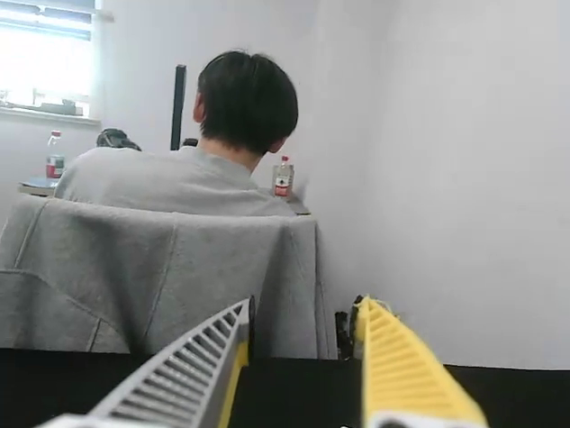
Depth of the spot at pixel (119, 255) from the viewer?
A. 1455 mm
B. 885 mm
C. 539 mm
C. 539 mm
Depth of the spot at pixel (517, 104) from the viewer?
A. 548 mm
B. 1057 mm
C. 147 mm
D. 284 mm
B. 1057 mm
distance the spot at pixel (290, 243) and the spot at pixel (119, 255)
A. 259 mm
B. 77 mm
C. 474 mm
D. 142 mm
A. 259 mm
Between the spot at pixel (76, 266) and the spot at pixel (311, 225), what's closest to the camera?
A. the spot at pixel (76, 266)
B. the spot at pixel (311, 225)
A. the spot at pixel (76, 266)
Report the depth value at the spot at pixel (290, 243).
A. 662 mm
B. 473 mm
A. 662 mm
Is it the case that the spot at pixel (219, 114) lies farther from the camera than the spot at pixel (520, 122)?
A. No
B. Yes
A. No
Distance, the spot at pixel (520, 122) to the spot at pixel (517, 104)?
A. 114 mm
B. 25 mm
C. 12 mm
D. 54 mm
D. 54 mm
